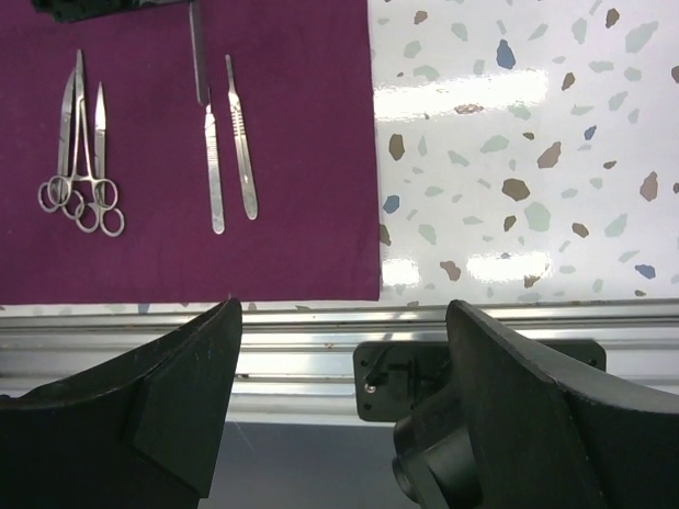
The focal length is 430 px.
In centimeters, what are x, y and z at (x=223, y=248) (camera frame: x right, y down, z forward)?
(-10.4, -0.5, 38.8)

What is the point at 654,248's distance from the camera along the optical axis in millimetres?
316

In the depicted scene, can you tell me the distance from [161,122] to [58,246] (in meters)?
0.167

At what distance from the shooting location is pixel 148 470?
0.081 m

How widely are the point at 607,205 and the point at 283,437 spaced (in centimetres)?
34.1

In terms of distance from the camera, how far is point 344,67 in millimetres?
341

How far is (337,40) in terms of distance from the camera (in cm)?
33.9

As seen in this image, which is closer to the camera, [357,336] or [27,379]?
[357,336]

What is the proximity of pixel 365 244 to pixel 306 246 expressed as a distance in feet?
0.170

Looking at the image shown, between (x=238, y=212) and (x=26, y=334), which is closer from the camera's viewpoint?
(x=238, y=212)

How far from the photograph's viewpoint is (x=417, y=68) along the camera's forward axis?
33.1cm

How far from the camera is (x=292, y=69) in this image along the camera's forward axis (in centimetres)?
35.0

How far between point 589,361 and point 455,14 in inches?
11.20

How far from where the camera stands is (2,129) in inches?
16.43

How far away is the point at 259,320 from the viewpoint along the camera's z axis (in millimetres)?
395

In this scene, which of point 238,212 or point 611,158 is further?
point 238,212

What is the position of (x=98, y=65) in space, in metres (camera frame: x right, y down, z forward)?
(-0.215, -0.168, 0.386)

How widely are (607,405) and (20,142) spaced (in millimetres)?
511

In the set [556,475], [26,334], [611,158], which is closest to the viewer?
[556,475]

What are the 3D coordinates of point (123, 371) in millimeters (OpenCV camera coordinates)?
(-43, 23, 86)

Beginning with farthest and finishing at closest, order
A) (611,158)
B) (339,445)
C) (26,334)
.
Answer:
1. (26,334)
2. (339,445)
3. (611,158)

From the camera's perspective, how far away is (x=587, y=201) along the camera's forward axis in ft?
1.053

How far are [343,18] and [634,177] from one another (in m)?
0.250
